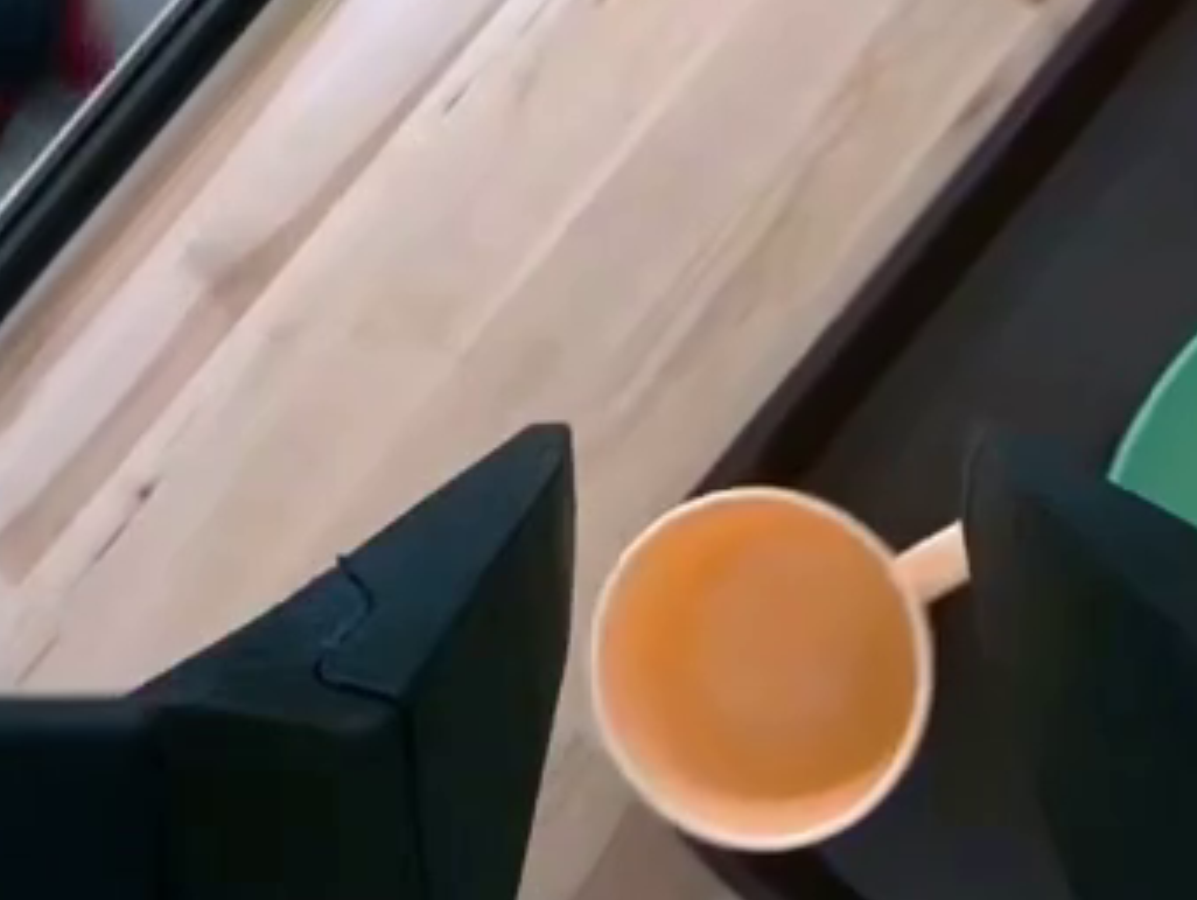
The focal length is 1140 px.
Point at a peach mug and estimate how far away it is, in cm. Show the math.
Position in the image: (754, 660)
Edges: (593, 636), (933, 703)
Apparent size = sqrt((933 - 593)**2 + (703 - 636)**2) = 347 px
Actual size ~ 8.6 cm
Depth = focal length * actual size / apparent size = 1140 * 8.6 / 347 = 28.3 cm
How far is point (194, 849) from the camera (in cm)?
3.8
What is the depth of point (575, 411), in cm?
40.8
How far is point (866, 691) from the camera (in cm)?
28.3
